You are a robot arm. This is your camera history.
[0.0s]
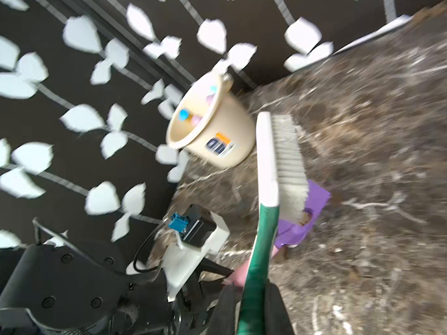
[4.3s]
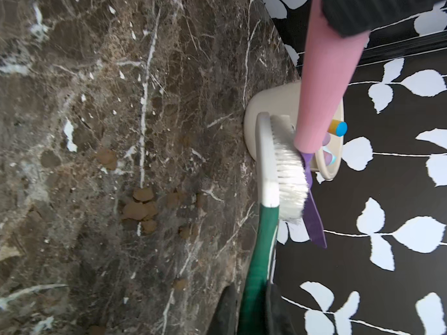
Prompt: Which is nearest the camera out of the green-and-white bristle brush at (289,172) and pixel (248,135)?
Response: the green-and-white bristle brush at (289,172)

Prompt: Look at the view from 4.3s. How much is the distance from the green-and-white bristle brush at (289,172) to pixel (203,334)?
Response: around 0.419 meters

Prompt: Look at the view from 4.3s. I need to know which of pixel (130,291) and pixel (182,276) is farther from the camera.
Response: pixel (182,276)

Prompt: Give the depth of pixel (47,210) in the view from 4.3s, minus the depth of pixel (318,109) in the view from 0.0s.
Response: -0.259 meters

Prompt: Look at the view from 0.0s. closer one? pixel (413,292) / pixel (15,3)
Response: pixel (413,292)

